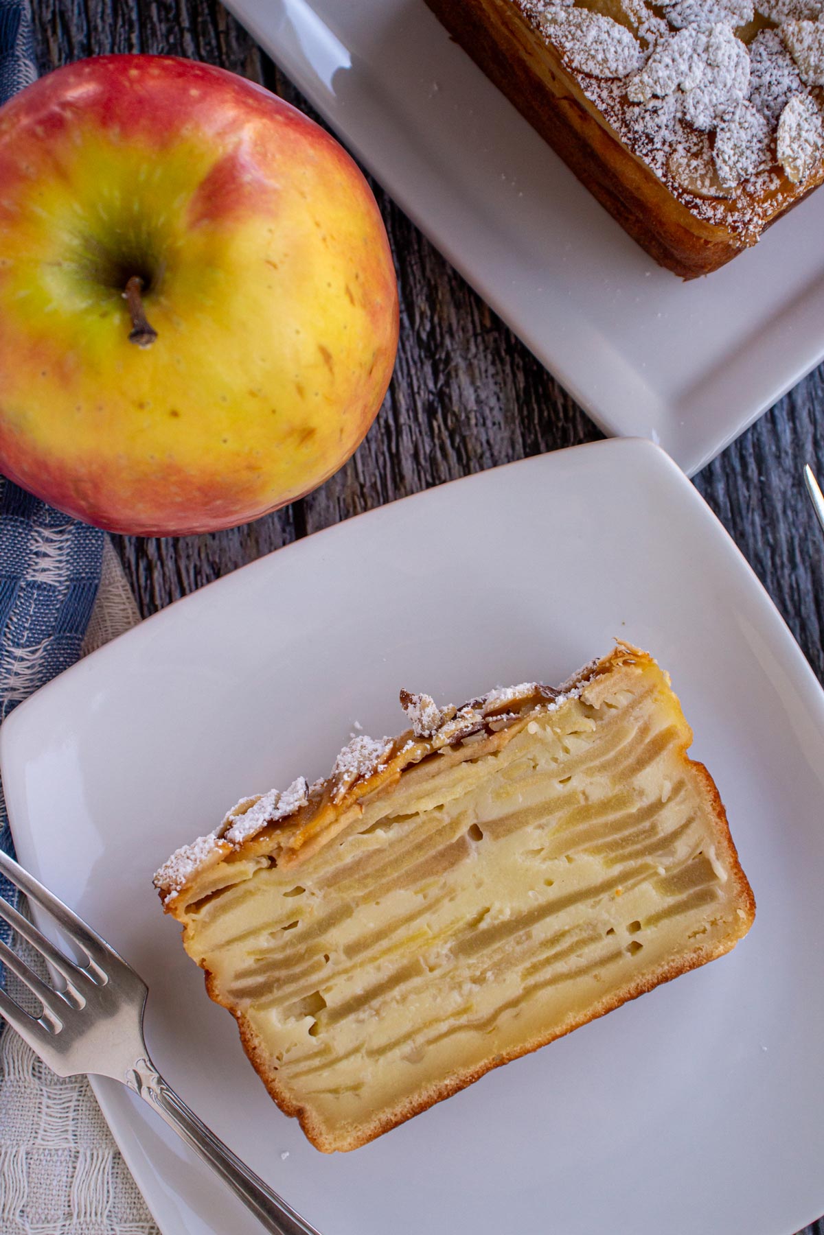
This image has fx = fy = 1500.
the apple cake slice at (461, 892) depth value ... 27.3 centimetres.
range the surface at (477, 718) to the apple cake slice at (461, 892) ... 3.2 centimetres.
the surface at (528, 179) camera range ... 30.2 centimetres.
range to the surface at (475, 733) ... 27.0 centimetres.
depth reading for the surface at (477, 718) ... 27.0 centimetres.
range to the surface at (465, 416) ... 30.9 centimetres.
